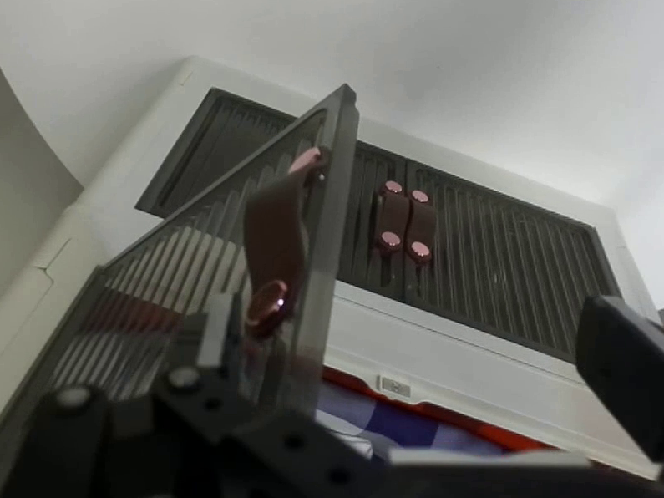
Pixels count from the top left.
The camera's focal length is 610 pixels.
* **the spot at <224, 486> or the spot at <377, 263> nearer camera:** the spot at <224, 486>
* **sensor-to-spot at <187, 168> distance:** 484 mm
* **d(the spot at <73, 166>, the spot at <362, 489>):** 710 mm
